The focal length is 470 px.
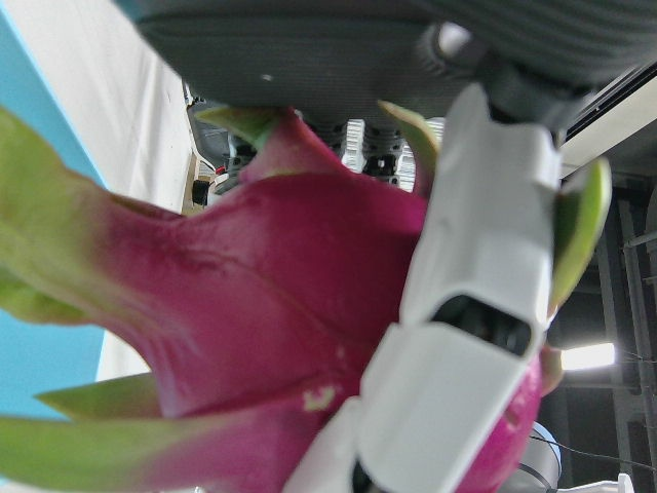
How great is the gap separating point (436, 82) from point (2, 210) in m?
0.095

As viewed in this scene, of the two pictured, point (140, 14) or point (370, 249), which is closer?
point (140, 14)

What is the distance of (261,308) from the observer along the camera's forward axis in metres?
0.102

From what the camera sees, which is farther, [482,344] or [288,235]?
[288,235]

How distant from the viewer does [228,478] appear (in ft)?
0.326

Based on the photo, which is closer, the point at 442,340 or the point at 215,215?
the point at 442,340

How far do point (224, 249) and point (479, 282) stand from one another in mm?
59

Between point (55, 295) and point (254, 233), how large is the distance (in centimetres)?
5.1

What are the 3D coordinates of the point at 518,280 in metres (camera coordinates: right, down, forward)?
(0.028, 0.005, 0.070)

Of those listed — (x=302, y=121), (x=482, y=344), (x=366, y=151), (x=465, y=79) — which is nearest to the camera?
(x=482, y=344)

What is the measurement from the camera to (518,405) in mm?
89

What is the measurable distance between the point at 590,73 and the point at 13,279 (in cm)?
13.5

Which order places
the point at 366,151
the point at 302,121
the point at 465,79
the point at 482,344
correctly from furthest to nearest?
the point at 366,151, the point at 302,121, the point at 465,79, the point at 482,344

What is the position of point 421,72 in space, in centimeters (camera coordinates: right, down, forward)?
(1.7, -3.3, 9.0)

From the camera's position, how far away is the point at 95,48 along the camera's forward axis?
66.5 centimetres

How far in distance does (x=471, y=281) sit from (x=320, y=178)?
0.051 metres

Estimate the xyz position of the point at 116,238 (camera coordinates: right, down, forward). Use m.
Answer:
(-0.049, -0.001, 0.109)

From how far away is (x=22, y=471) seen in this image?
10.1 cm

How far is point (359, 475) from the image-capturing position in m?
0.082

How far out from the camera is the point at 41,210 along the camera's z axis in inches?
4.14

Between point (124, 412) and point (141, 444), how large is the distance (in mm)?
22

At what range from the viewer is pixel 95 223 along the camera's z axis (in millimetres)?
109

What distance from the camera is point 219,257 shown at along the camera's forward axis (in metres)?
0.106
